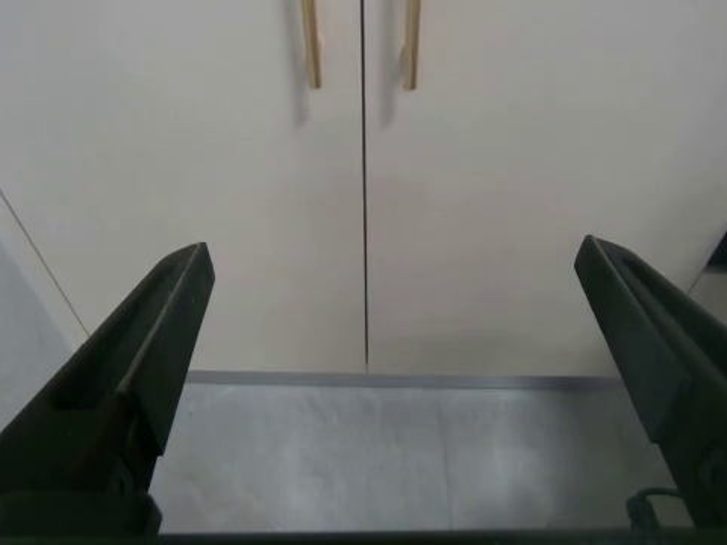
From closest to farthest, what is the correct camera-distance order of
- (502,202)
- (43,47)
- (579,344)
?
(43,47) → (502,202) → (579,344)

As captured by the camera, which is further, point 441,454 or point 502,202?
point 441,454

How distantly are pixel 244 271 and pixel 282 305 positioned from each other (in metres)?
0.070

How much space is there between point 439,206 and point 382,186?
0.213 ft

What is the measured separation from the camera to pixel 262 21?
387 millimetres

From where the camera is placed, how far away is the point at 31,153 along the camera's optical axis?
18.61 inches

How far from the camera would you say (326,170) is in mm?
483

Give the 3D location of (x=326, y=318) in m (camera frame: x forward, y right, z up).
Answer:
(0.645, -0.049, -0.059)

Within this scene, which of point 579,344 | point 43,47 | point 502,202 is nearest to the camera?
point 43,47

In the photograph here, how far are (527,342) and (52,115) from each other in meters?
0.606

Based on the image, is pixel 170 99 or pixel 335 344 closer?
pixel 170 99

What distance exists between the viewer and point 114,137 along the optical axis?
460mm

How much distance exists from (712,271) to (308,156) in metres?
0.479

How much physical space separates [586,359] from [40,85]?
0.717 m

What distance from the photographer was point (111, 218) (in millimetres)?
529

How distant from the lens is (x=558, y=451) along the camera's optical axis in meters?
0.759

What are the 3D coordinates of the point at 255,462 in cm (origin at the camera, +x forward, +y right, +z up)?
(75.7, -16.7, -29.2)

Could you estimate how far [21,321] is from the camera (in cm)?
59.3

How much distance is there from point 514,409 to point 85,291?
65.8 centimetres

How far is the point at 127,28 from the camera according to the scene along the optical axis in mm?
391

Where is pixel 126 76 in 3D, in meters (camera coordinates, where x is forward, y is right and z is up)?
(0.419, -0.202, 0.168)

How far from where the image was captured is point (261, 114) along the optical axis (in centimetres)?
44.2

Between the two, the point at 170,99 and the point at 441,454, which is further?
the point at 441,454
